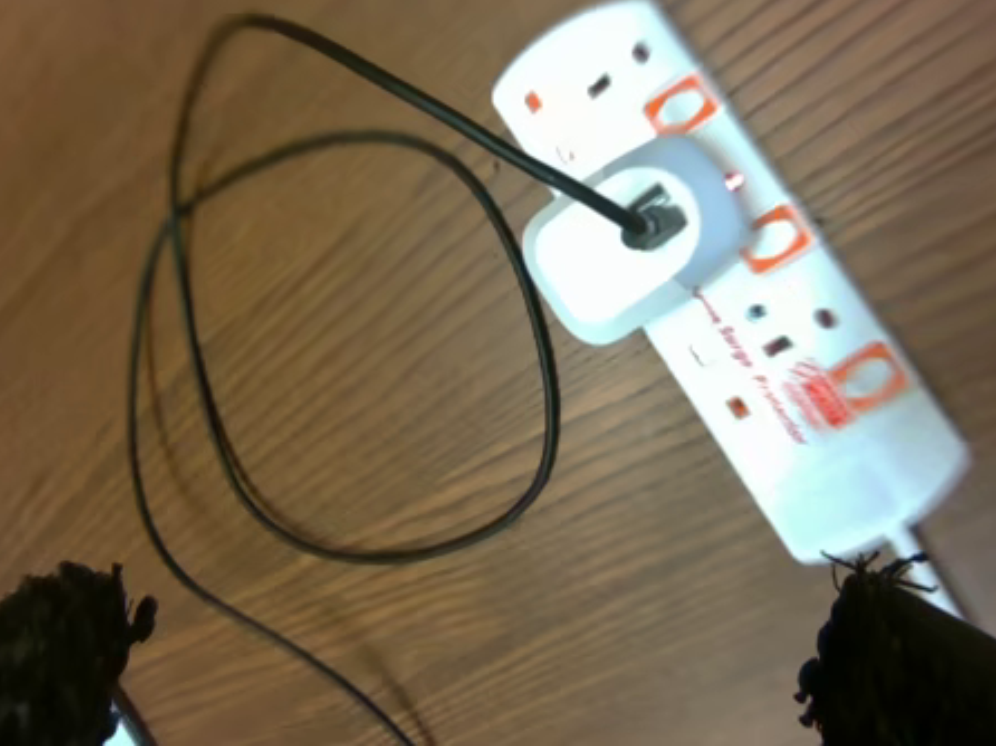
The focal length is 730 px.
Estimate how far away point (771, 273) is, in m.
0.240
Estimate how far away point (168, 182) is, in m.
0.366
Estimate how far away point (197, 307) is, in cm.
36.9
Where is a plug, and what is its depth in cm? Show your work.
Pixel: (615, 275)
Edge pixels: (543, 296), (725, 183)
Size in the image = sqrt((725 - 543)^2 + (296 - 183)^2) = 214 px
Physical size ≈ 6.6 cm
Depth = focal length * physical size / size in the image = 730 * 6.6 / 214 = 22.5 cm
